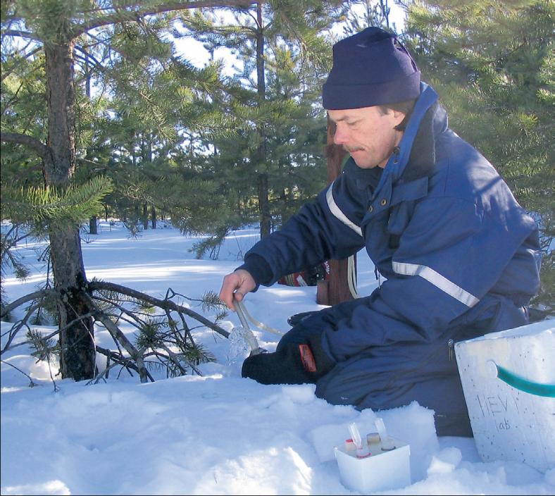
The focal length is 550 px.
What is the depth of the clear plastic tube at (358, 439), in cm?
146.3
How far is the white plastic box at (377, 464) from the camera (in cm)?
144.5
